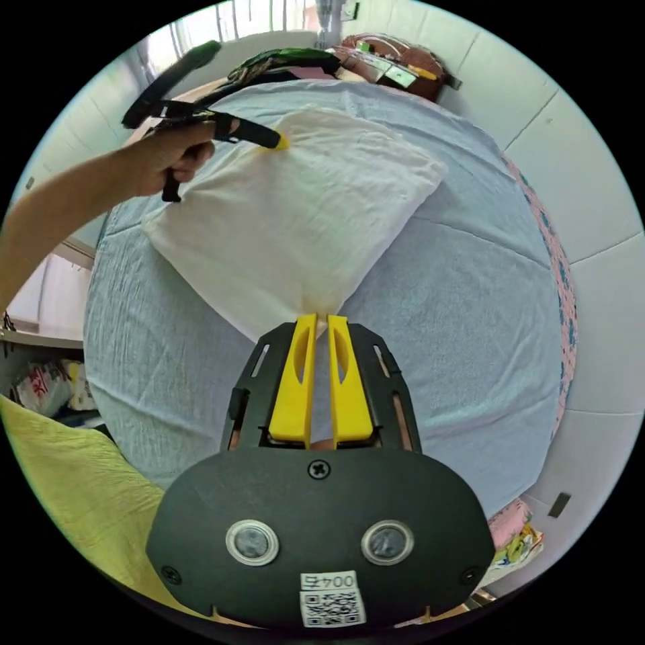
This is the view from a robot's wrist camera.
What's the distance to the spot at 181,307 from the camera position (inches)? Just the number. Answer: 10.5
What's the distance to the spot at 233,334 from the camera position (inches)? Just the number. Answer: 10.5
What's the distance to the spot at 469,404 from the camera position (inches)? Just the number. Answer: 10.2
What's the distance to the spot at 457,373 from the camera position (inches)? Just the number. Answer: 10.3
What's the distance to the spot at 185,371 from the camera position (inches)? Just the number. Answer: 10.2
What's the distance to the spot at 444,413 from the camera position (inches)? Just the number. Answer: 10.0
